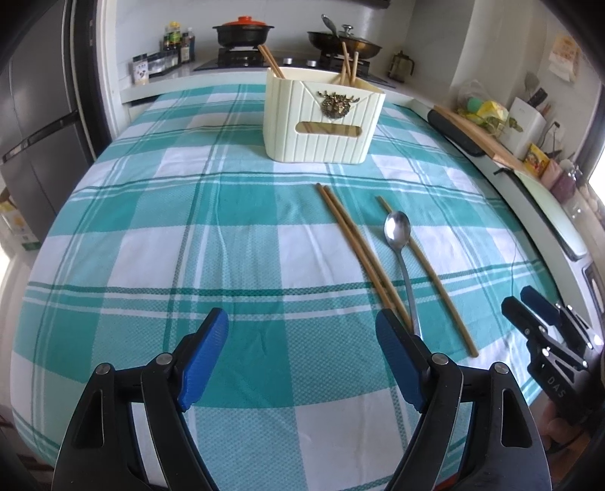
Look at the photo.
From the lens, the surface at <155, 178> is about 10.8in away.
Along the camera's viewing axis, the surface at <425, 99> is 28.0in out.
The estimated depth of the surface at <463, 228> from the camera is 11.6in.
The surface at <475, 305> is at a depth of 8.3in.
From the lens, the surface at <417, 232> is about 10.7in away.
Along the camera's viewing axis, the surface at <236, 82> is 22.1in out.
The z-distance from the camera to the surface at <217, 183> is 10.9in.
